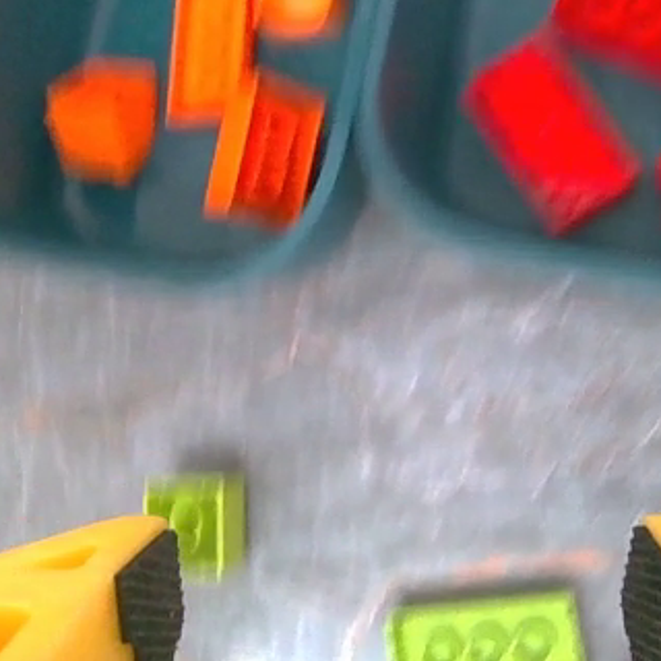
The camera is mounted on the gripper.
A stop to keep the red lego @ column 544, row 122 from being shoved away by the gripper should go on which side of the red lego @ column 544, row 122, right or left, in the camera's view?
right
If the red lego @ column 544, row 122 and the small lime square brick @ column 199, row 505 swapped places, which way would the small lime square brick @ column 199, row 505 have to move across the image, right or left?
right
Which direction, right or left, do you sweep the small lime square brick @ column 199, row 505 to get it closer to the gripper, as the camera sees it?
right
In a top-to-bottom list of what's in the photo, would the red lego @ column 544, row 122 be placed after the small lime square brick @ column 199, row 505?
no
